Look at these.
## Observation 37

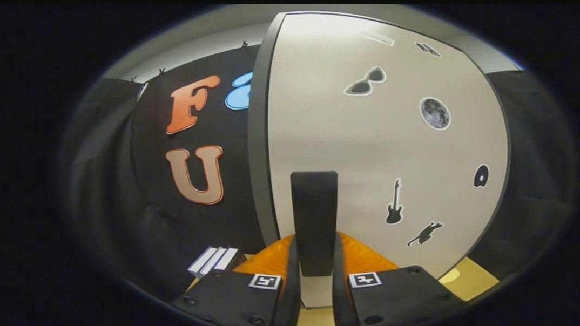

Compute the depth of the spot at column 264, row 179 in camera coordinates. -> 16.6 centimetres.
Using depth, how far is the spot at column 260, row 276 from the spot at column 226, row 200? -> 65.6 centimetres.
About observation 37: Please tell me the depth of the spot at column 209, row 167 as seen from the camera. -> 66.3 centimetres.
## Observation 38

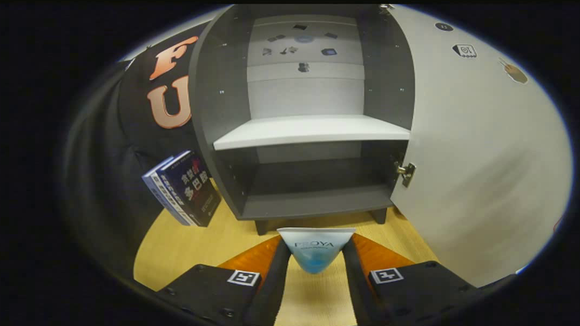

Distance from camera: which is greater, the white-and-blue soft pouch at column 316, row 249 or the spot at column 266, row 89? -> The spot at column 266, row 89.
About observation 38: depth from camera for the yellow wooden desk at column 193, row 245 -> 42.7 centimetres.
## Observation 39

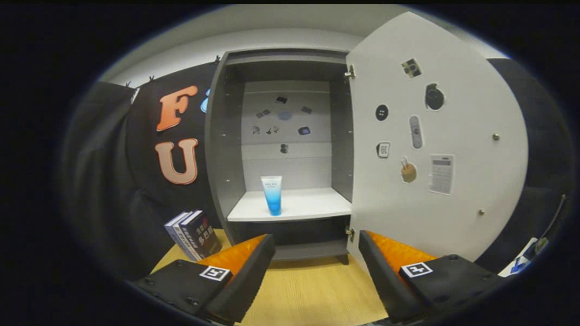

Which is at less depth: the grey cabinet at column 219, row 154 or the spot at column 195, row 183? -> The grey cabinet at column 219, row 154.
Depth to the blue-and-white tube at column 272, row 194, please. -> 44.8 centimetres.
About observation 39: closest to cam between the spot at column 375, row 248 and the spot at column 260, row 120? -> The spot at column 375, row 248.
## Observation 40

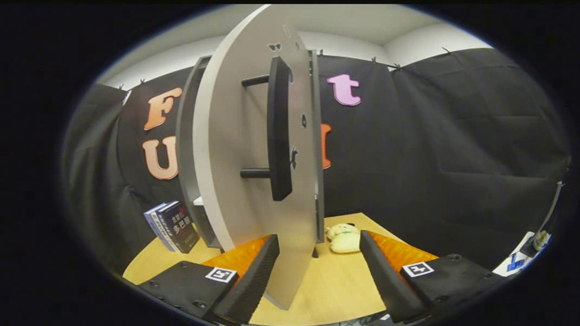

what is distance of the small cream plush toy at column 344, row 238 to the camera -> 60.4 centimetres.
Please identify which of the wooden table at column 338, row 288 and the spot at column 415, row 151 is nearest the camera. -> The wooden table at column 338, row 288.
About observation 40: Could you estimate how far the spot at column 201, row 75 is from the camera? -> 49.8 centimetres.
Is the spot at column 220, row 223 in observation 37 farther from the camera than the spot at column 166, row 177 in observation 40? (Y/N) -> N.
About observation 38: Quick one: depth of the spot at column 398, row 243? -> 35.0 centimetres.
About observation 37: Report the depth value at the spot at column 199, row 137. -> 67.0 centimetres.
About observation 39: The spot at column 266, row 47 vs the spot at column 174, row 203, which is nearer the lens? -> The spot at column 266, row 47.
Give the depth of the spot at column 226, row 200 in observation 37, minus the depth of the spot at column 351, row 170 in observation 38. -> 10.0 centimetres.
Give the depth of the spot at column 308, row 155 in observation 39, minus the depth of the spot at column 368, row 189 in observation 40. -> -27.8 centimetres.
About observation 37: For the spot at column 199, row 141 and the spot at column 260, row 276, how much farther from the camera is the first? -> 59.6 centimetres.
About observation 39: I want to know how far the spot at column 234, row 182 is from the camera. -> 57.9 centimetres.
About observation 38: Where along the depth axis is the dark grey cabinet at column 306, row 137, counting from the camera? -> 31.6 centimetres.
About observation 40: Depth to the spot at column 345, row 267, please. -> 49.6 centimetres.
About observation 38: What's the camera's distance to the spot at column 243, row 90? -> 45.8 centimetres.
